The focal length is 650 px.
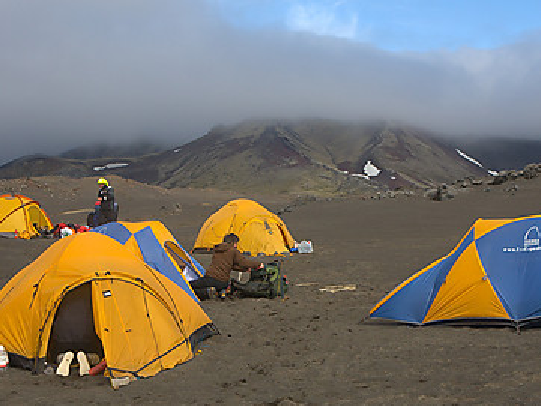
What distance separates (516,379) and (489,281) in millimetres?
2657

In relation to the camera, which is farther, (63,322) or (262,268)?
(262,268)

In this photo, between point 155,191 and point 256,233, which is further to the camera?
point 155,191

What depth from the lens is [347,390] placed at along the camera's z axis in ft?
23.8

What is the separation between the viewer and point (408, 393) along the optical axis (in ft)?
22.5

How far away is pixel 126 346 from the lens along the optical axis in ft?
27.7

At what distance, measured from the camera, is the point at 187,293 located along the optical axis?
10359mm

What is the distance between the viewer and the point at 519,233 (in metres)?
9.65

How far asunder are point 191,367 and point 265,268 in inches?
199

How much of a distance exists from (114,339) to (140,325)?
0.39 metres

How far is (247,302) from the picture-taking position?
13234 millimetres

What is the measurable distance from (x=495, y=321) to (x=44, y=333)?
6.31 m

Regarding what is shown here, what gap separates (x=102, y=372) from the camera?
849 centimetres

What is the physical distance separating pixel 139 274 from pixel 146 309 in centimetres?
63

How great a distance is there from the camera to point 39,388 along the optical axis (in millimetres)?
8065

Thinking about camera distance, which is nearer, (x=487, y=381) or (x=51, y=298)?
(x=487, y=381)

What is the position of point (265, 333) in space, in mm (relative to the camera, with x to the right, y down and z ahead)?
(-73, 2143, 10700)

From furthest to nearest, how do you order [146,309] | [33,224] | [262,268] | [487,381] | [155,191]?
[155,191], [33,224], [262,268], [146,309], [487,381]

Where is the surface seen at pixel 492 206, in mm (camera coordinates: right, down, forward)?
(10872, 187, 31231)

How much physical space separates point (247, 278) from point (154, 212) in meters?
28.5

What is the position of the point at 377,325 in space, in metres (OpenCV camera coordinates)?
(1.75, 1.99, 10.42)

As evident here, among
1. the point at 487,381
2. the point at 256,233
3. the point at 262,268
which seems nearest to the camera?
the point at 487,381

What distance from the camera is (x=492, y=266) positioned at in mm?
9532
